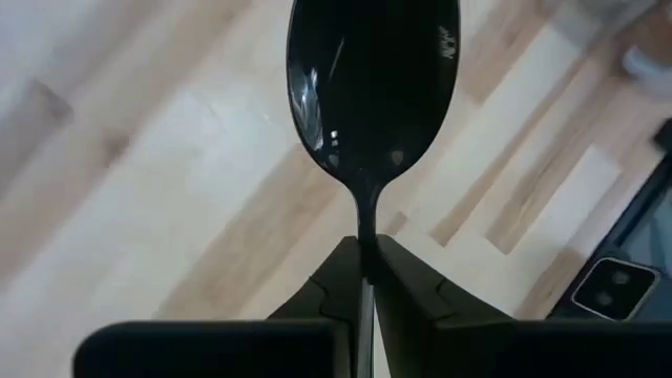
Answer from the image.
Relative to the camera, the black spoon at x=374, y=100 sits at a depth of 94 millimetres.
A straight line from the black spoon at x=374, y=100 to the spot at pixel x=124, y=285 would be 231 millimetres long.
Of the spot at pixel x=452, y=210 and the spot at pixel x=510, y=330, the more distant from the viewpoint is the spot at pixel x=452, y=210.
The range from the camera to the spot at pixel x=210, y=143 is 241 millimetres.
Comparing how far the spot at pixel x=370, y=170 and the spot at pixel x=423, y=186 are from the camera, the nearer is the spot at pixel x=370, y=170.
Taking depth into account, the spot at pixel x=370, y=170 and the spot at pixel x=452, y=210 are 176 millimetres apart.
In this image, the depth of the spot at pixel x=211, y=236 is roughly 240 millimetres.
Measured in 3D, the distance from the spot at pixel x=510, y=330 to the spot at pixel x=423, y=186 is 223 millimetres.
